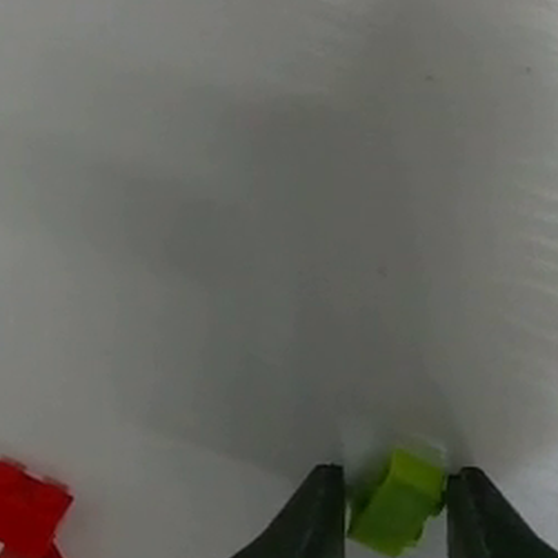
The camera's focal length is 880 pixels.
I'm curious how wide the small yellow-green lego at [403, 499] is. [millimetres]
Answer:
Roughly 11 mm
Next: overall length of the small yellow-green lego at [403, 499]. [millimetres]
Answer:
Roughly 17 mm
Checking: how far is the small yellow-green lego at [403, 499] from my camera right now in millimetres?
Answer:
Roughly 144 mm
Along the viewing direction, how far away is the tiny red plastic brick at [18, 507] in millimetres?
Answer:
Roughly 150 mm
